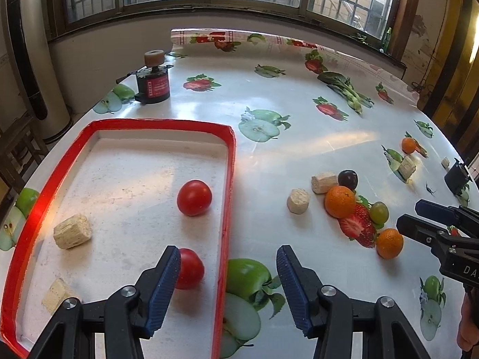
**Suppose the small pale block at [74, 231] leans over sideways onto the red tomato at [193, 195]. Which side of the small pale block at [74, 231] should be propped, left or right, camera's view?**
Right

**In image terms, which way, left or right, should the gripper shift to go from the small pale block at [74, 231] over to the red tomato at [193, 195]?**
Right

